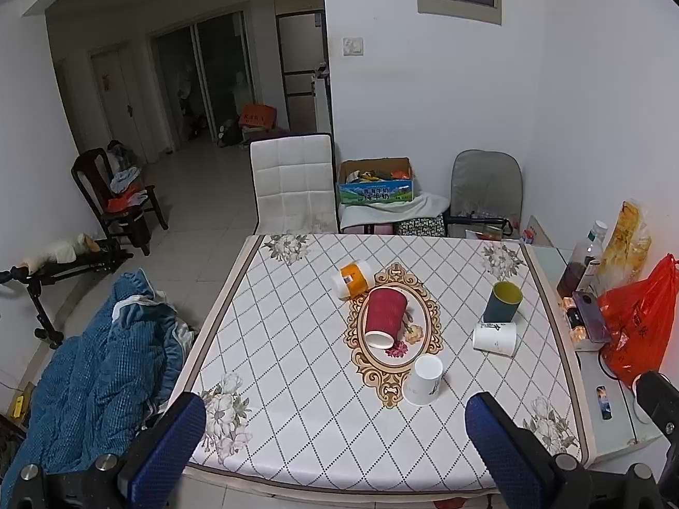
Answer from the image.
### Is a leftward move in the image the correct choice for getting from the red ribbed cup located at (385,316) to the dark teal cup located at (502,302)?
no

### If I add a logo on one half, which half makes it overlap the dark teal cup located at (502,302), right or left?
right

